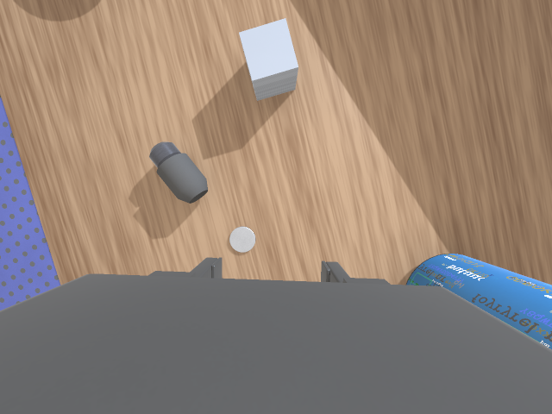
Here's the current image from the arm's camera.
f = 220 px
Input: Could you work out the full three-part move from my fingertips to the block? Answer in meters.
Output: 0.001 metres to the left / 0.128 metres up / 0.004 metres forward
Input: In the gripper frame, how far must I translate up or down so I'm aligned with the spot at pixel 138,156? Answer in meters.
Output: 0.076 metres up
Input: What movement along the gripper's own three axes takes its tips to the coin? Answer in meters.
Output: 0.023 metres to the left / 0.015 metres up / 0.030 metres forward
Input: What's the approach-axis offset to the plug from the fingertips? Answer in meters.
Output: about 0.009 metres
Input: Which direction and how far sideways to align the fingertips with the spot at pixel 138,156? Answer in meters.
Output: 0.100 metres to the left
